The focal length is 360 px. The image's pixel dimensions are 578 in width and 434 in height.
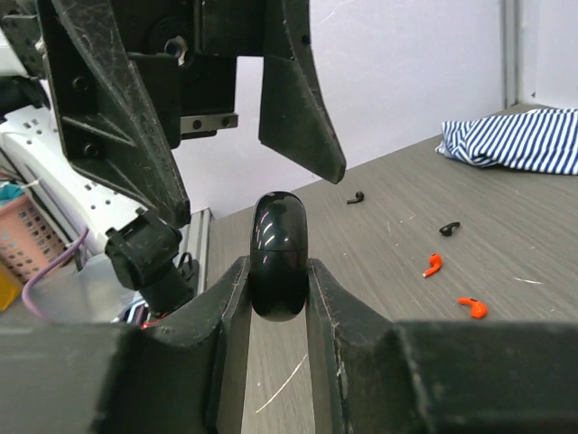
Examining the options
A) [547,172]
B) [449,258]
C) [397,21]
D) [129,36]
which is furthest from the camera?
[397,21]

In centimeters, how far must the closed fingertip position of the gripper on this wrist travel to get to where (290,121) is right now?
9.1

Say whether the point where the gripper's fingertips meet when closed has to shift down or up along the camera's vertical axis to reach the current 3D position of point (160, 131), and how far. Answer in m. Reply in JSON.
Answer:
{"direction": "up", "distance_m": 0.052}

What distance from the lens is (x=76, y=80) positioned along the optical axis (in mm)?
150

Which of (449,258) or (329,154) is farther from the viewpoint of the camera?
(449,258)

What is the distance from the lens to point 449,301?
1.252 ft

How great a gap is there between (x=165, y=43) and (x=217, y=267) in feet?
1.462

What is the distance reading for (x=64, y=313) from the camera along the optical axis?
63.3cm

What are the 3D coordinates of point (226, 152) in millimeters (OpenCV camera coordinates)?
(-122, -145, 750)

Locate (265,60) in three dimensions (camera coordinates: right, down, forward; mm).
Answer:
(-11, -93, 205)

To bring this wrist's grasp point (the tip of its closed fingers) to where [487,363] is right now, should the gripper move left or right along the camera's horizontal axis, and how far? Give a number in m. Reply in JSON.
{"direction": "right", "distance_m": 0.020}

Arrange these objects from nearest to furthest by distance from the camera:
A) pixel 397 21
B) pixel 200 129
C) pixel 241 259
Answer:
pixel 241 259 < pixel 200 129 < pixel 397 21

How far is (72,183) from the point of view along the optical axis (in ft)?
1.417

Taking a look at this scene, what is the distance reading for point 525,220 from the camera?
17.54 inches

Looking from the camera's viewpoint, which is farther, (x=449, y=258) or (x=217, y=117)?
(x=449, y=258)

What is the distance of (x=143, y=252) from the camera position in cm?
44.2

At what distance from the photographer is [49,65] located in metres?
0.144

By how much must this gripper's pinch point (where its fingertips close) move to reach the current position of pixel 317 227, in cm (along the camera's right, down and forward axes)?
(5.8, -0.7, 44.5)

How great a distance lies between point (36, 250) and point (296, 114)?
0.783 m

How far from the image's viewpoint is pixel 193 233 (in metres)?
0.727

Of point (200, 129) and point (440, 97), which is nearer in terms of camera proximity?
point (200, 129)

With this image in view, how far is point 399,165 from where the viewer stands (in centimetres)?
68.0

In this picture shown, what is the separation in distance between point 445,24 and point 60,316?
0.912 metres

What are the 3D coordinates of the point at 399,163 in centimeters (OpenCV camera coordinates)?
(22.4, -11.2, 68.8)

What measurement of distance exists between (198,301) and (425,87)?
790 millimetres

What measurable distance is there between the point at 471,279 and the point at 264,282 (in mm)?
358

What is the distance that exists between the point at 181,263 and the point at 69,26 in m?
0.507
